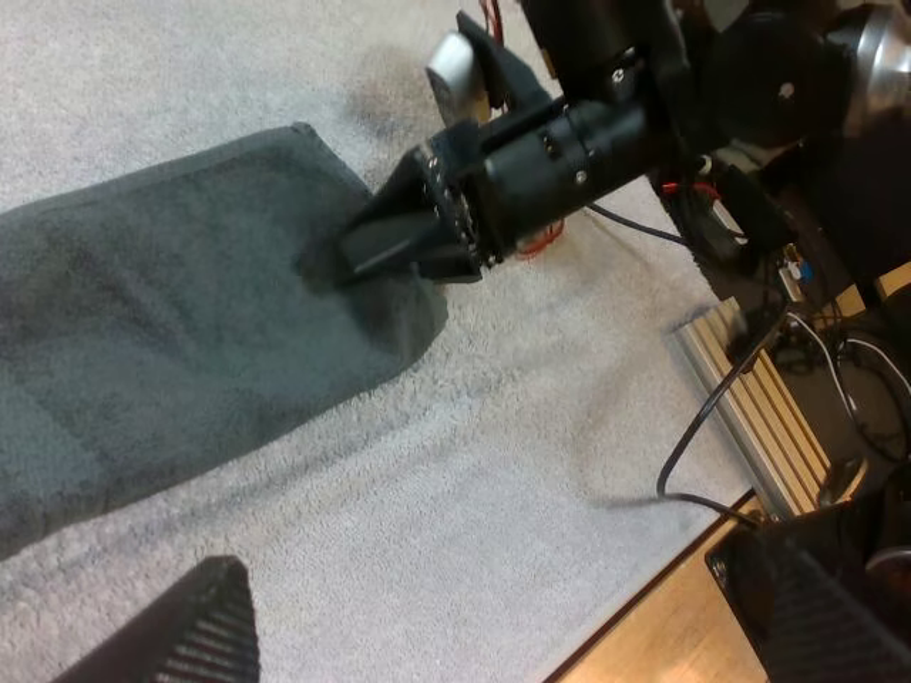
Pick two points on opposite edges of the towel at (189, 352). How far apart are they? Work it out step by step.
Real size ≈ 15.0 cm
Endpoints: (115, 179), (234, 457)
Size in the image = √((234 - 115)² + (457 - 179)²) = 302 px
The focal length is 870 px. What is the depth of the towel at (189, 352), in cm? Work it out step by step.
Depth = focal length × real size / size in the image = 870 × 15.0 / 302 = 43.2 cm
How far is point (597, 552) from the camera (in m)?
0.518
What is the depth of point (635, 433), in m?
0.579
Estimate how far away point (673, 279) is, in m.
0.675
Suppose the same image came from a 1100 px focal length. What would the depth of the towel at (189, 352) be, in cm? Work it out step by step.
Depth = focal length × real size / size in the image = 1100 × 15.0 / 302 = 54.6 cm
